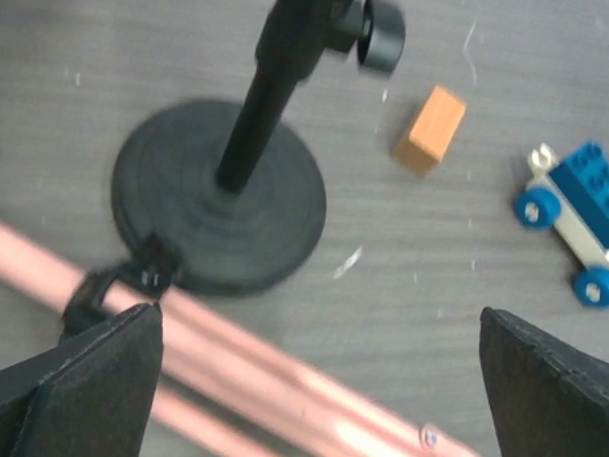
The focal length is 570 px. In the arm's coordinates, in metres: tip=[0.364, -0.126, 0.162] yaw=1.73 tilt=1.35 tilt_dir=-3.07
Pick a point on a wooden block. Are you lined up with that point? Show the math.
Wooden block: pixel (421, 150)
Where the gripper would land if lowered vertically: (231, 406)
Offset right in the image ~ 0.101 m
Offset up in the image ~ 0.157 m
Image right, in the arm's axes = (cos(yaw), sin(yaw)) = (cos(1.73), sin(1.73)) = (-0.159, 0.987)
Image up, in the arm's axes = (-sin(yaw), cos(yaw)) = (-0.987, -0.159)
Move = offset right * image right + offset up * image up = 0.101 * (-0.159, 0.987) + 0.157 * (-0.987, -0.159) = (-0.171, 0.075) m
Goal = tip + move = (0.364, -0.126) + (-0.171, 0.075) = (0.193, -0.051) m
Distance to move = sqrt((-0.171)**2 + 0.075**2) = 0.187 m
Lined up (within 0.02 m)? 0.187 >= 0.02, so no
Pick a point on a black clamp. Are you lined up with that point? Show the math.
Black clamp: pixel (148, 270)
Where the gripper would land if lowered vertically: (231, 406)
Offset right in the image ~ -0.043 m
Offset up in the image ~ 0.050 m
Image right, in the arm's axes = (cos(yaw), sin(yaw)) = (cos(1.73), sin(1.73)) = (-0.159, 0.987)
Image up, in the arm's axes = (-sin(yaw), cos(yaw)) = (-0.987, -0.159)
Move = offset right * image right + offset up * image up = -0.043 * (-0.159, 0.987) + 0.050 * (-0.987, -0.159) = (-0.043, -0.050) m
Goal = tip + move = (0.364, -0.126) + (-0.043, -0.050) = (0.321, -0.176) m
Distance to move = sqrt((-0.043)**2 + (-0.050)**2) = 0.066 m
Lined up (within 0.02 m)? 0.066 >= 0.02, so no
